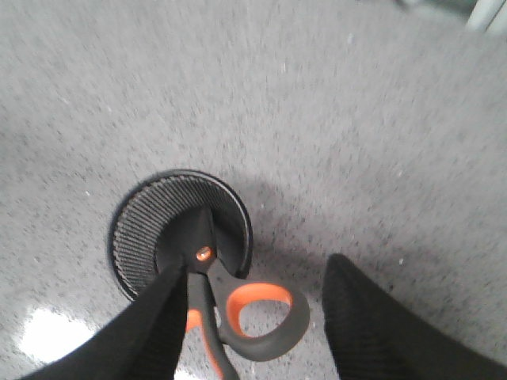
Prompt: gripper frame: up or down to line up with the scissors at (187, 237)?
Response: down

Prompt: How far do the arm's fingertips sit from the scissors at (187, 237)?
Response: 214 mm

